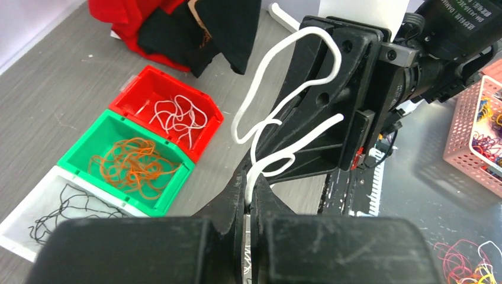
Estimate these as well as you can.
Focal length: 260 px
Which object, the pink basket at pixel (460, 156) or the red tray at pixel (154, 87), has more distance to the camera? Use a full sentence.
Checking the pink basket at pixel (460, 156) against the red tray at pixel (154, 87), the farther from the camera turns out to be the pink basket.
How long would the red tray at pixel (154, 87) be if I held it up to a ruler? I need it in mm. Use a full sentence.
The actual length of the red tray at pixel (154, 87) is close to 182 millimetres.
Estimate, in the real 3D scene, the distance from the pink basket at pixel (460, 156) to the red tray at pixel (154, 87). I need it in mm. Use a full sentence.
The straight-line distance between the pink basket at pixel (460, 156) and the red tray at pixel (154, 87) is 746 millimetres.
